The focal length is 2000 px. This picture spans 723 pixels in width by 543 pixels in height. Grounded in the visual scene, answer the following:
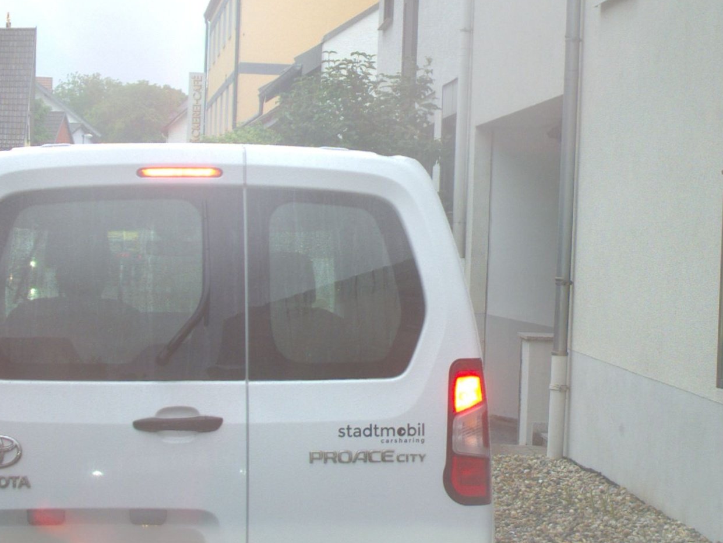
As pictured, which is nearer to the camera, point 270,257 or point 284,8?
point 270,257

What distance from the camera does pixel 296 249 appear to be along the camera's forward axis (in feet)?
18.3

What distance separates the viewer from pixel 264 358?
18.1 feet

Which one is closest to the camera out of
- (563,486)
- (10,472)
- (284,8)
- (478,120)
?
(10,472)

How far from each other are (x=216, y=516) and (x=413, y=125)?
15.1 metres

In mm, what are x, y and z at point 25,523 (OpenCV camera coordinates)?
(-914, 681, 5457)

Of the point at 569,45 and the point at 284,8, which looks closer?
the point at 569,45

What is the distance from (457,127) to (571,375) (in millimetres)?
9134

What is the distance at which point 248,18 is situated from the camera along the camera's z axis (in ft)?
198

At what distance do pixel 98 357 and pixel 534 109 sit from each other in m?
11.7

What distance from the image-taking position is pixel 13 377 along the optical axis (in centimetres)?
548

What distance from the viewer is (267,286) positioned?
556 cm

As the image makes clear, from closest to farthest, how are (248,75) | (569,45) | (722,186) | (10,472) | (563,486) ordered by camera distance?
1. (10,472)
2. (722,186)
3. (563,486)
4. (569,45)
5. (248,75)

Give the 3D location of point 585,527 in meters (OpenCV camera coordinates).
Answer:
(1.21, 1.37, 10.73)

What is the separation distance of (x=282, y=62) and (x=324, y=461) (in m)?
49.2

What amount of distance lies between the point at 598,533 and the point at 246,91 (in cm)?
5045

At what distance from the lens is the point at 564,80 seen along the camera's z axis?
15373 mm

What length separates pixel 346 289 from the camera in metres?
5.59

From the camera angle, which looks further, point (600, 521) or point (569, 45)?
point (569, 45)

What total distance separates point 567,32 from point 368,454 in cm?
1002

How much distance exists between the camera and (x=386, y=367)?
5.66 meters

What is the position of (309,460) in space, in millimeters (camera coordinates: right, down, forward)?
(-143, 516, 5497)

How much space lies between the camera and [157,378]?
548cm
